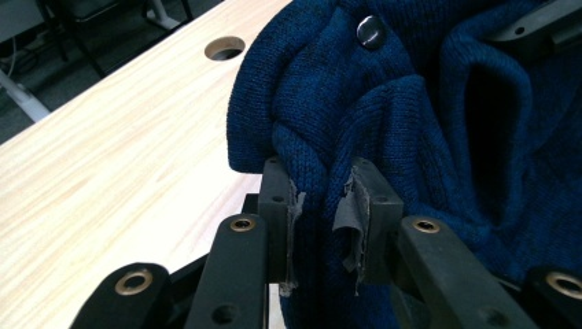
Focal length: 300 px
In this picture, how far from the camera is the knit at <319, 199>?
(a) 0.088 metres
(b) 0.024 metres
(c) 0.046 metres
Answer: a
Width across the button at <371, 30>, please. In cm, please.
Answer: 1.2 centimetres
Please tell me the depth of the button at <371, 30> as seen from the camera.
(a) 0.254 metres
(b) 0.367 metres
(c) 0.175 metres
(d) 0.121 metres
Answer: d
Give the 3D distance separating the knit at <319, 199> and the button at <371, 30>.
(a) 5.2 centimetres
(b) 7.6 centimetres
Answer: b
